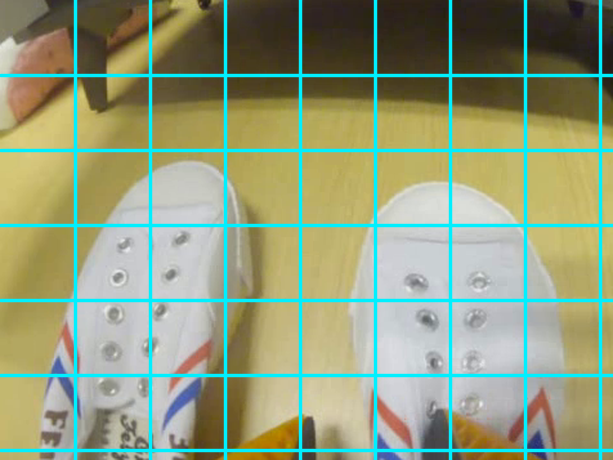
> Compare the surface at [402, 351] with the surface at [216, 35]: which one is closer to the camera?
The surface at [402, 351]
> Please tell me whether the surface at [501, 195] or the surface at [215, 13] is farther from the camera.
The surface at [215, 13]
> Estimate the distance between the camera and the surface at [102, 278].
17.4 cm
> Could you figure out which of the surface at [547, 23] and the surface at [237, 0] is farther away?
The surface at [237, 0]
